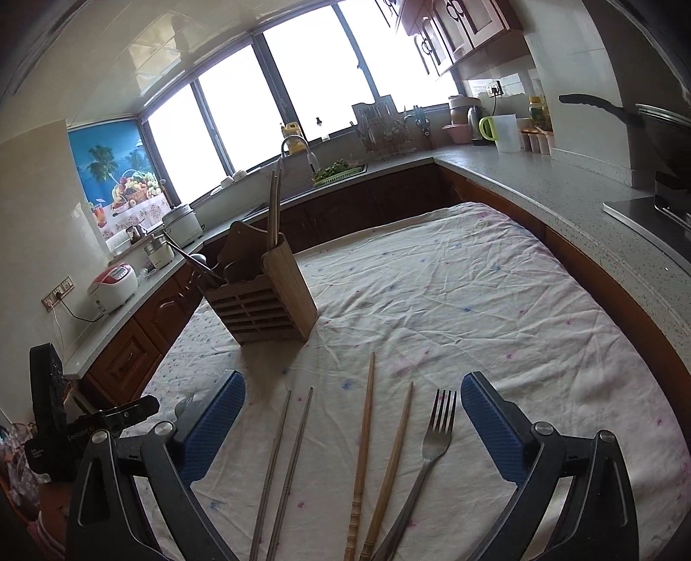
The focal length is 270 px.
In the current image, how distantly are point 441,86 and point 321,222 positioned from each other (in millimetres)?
1410

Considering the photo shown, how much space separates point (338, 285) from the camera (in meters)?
0.474

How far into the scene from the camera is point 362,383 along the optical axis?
27.8 cm

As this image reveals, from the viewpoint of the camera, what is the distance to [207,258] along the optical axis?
150.5 cm

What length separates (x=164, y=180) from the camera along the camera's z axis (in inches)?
72.81

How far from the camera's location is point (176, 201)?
1993mm

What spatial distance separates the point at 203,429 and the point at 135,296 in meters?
1.444

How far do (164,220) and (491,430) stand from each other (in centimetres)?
215.1

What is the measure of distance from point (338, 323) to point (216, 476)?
26.6 cm

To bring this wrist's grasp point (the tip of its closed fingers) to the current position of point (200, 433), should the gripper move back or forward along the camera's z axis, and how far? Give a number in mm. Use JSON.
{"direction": "back", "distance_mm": 58}

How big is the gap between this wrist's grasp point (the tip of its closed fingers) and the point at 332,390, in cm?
17.1

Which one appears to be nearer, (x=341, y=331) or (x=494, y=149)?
(x=341, y=331)

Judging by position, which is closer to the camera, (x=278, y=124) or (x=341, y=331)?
(x=341, y=331)

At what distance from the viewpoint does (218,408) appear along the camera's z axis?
3.41 inches

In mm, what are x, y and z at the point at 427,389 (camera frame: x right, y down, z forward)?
(74, 91, 243)

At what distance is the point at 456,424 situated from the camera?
0.199 metres

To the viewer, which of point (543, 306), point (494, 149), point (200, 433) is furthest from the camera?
point (494, 149)

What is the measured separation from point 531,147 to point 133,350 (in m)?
1.831

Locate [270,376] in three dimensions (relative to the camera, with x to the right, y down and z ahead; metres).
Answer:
(-0.109, 0.108, 0.334)

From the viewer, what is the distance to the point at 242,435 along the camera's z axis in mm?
262

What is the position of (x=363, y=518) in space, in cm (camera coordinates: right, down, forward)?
(0.9, 17.5, 15.5)

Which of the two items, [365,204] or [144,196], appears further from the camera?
[144,196]

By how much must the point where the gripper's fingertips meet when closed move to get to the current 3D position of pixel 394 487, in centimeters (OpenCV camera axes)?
(3.4, 11.7, 4.2)

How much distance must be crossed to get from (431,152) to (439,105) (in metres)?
0.687

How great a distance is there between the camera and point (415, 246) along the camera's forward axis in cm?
50.0

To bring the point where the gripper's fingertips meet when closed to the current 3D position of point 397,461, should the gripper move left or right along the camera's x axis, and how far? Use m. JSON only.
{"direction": "right", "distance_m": 0.038}

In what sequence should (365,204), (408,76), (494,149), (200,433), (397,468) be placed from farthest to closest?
(408,76) > (365,204) > (494,149) > (397,468) > (200,433)
